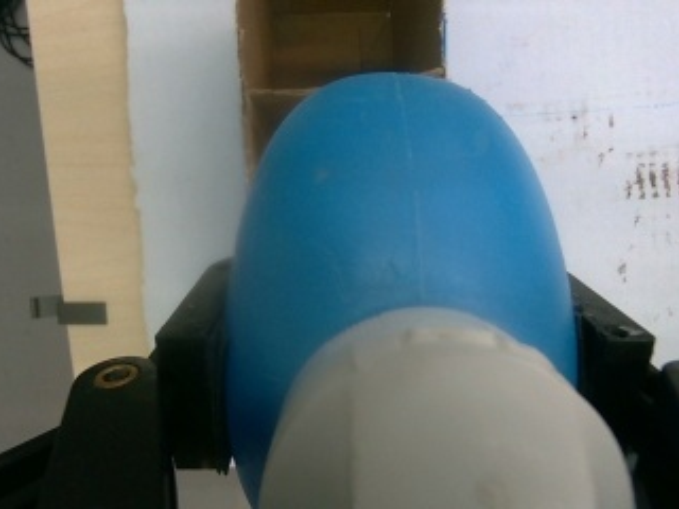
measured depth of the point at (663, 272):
40.1 cm
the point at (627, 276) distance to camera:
40.1 cm
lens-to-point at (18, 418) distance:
109.4 cm
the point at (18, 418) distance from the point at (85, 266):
95.3 cm
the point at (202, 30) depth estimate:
37.7 cm
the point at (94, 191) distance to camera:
40.4 cm
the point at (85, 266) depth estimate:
41.4 cm
